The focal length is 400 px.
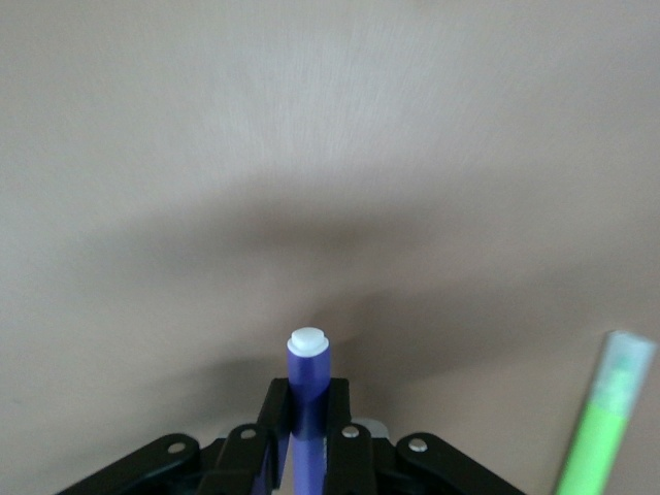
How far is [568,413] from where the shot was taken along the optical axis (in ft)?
0.605

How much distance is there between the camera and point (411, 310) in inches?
6.75

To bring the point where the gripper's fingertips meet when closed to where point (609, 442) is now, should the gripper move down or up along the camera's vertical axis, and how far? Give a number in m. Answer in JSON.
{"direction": "down", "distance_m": 0.024}

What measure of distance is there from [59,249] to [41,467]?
0.102 metres

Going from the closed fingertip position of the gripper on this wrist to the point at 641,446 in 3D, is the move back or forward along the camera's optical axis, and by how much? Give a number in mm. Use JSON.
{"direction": "forward", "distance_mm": 25}

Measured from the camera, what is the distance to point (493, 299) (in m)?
0.172

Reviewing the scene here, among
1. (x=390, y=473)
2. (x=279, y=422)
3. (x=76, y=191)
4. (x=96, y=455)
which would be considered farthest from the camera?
(x=96, y=455)

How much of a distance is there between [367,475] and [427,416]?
0.328 feet

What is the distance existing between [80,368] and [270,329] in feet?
0.274

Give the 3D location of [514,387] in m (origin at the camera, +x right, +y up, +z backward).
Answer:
(0.082, -0.062, -0.181)

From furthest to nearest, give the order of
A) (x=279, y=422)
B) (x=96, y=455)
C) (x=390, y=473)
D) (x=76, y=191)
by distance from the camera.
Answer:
(x=96, y=455)
(x=76, y=191)
(x=279, y=422)
(x=390, y=473)

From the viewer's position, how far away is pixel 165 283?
16.4 cm

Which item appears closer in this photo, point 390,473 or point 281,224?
point 390,473

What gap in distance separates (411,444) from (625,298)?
0.424 feet

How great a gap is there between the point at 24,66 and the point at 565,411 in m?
0.266

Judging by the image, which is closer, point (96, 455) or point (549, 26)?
point (549, 26)

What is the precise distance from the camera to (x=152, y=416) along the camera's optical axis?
0.176m

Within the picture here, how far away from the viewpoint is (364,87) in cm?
15.2

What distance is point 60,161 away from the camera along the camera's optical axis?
0.153 meters

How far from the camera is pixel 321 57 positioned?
149mm

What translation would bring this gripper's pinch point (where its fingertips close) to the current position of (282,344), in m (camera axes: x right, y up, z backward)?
(-0.012, 0.022, -0.008)

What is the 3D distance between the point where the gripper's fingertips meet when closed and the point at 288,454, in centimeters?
3.4

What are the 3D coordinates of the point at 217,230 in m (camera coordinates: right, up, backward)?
(-0.047, 0.009, -0.161)

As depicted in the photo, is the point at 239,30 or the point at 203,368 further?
the point at 203,368

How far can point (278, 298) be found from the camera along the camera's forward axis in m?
0.168

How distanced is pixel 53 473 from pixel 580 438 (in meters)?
0.243

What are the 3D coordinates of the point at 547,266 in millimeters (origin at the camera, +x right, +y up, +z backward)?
(91, -6, -170)
